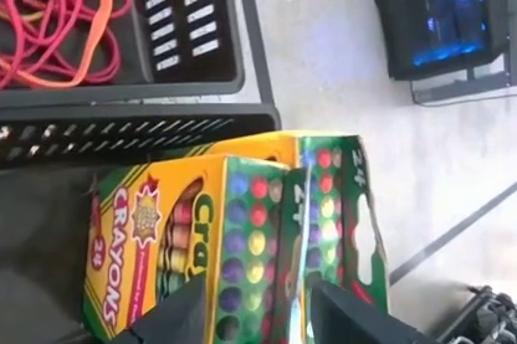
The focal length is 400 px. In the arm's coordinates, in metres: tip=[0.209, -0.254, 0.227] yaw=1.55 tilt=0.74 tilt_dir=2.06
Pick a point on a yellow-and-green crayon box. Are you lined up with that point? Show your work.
Yellow-and-green crayon box: at (233, 268)
Where the gripper would land, going straight down: (259, 292)
Error right in the picture ≈ -0.008 m
Error up in the picture ≈ 0.007 m
Picture right, in the arm's axes = (cos(yaw), sin(yaw)) = (cos(1.55), sin(1.55)) = (0.021, 1.000)
Picture up, in the arm's axes = (-sin(yaw), cos(yaw)) = (-1.000, 0.021)
Move = error right × picture right + error up × picture up = -0.008 × (0.021, 1.000) + 0.007 × (-1.000, 0.021) = (-0.007, -0.008) m
Goal = tip + move = (0.209, -0.254) + (-0.007, -0.008) = (0.202, -0.262) m
Length of the move = √((-0.007)² + (-0.008)²) = 0.011 m
Lined up (within 0.02 m)? 0.011 < 0.02, so yes
